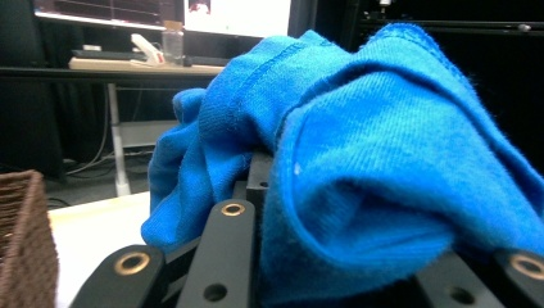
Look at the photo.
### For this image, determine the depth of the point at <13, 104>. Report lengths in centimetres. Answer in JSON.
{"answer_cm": 121}

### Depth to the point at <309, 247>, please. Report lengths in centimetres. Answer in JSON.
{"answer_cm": 6}

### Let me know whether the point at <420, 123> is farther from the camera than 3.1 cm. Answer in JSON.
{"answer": true}

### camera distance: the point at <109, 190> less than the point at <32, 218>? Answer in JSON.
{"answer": false}

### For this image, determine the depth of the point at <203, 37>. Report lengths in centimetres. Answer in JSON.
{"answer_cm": 150}

